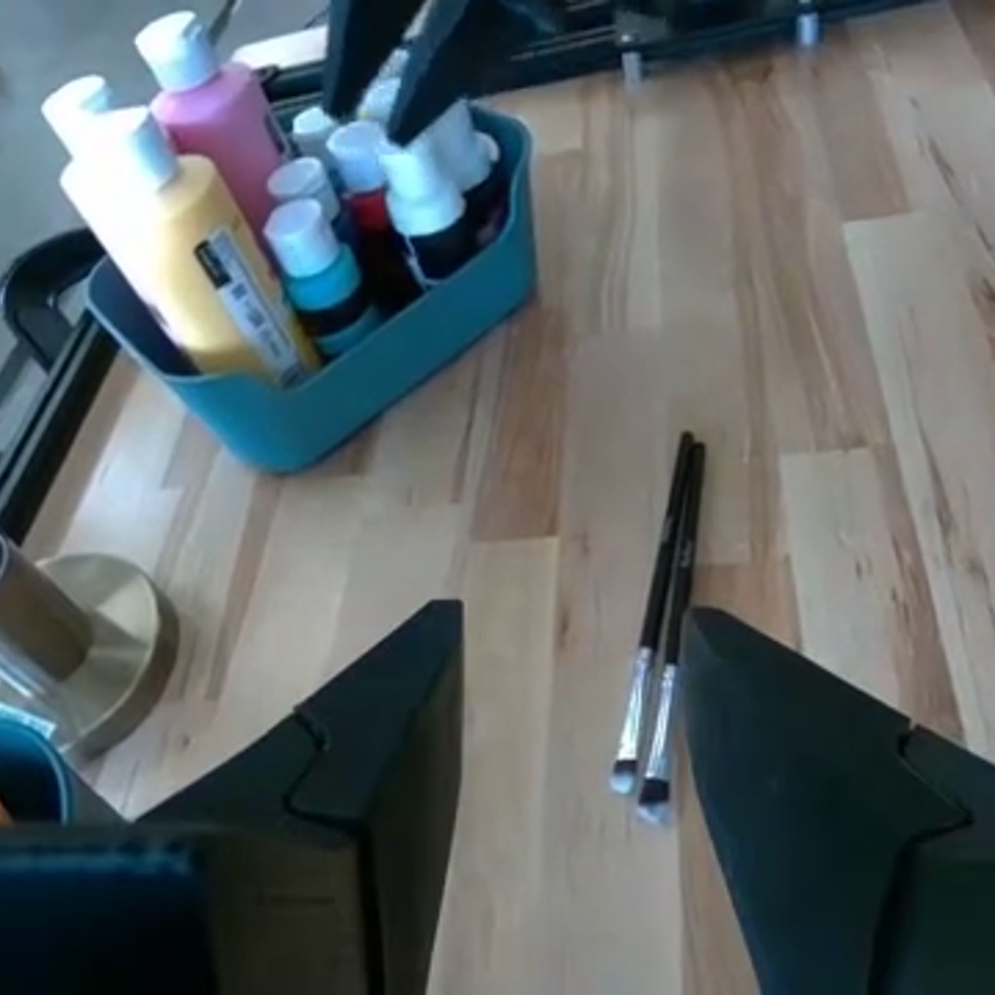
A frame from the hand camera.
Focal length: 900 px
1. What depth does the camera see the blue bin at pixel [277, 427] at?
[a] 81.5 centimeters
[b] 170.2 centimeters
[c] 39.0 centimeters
c
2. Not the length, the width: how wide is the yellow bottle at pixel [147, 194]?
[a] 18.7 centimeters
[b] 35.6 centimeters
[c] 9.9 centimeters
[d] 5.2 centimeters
d
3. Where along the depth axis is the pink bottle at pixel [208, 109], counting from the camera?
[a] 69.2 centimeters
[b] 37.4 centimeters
b
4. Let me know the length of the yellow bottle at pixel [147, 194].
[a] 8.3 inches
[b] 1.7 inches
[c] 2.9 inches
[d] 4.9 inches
d
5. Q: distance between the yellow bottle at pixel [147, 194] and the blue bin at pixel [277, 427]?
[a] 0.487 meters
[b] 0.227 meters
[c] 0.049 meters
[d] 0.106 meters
d
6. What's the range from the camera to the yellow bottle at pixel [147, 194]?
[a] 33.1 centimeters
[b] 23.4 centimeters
a
